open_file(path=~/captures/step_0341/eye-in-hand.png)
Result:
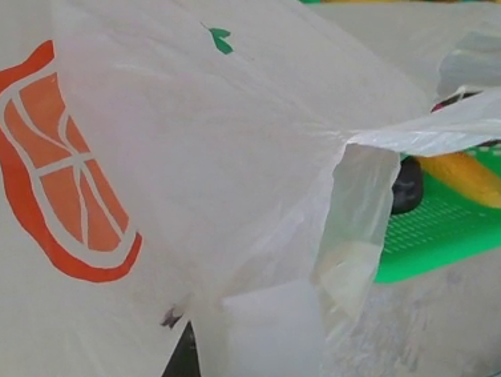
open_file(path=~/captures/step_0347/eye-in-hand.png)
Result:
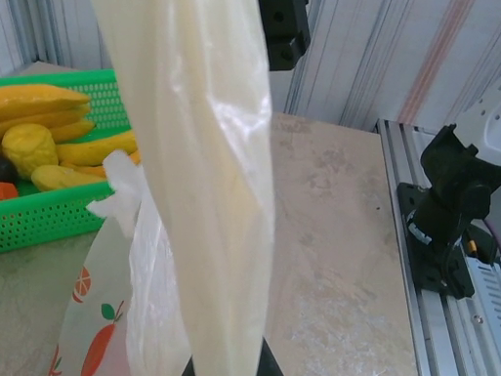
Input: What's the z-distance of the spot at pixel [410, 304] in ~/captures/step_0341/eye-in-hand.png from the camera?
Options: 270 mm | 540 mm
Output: 540 mm
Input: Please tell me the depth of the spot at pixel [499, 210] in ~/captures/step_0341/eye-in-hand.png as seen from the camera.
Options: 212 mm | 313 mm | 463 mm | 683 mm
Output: 463 mm
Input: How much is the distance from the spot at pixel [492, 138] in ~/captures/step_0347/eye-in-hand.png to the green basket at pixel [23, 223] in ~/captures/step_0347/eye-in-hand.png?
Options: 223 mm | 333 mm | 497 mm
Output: 497 mm
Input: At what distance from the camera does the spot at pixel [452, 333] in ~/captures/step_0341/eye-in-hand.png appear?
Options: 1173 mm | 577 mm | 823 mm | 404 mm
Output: 577 mm
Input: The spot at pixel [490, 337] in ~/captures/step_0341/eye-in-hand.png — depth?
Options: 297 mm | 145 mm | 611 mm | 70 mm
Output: 611 mm
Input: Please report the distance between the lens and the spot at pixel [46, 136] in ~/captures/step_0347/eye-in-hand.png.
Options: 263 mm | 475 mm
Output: 475 mm
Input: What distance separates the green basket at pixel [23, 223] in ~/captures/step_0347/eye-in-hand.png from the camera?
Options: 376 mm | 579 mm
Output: 376 mm
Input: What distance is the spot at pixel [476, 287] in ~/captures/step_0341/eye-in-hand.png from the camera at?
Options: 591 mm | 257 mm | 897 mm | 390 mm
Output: 591 mm
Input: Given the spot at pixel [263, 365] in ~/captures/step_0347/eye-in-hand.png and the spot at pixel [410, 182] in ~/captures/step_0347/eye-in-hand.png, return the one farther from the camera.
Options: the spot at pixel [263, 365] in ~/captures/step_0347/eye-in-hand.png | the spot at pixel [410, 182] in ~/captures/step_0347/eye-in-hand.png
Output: the spot at pixel [410, 182] in ~/captures/step_0347/eye-in-hand.png
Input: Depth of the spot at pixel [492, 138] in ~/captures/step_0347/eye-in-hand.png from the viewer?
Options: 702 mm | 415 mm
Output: 415 mm
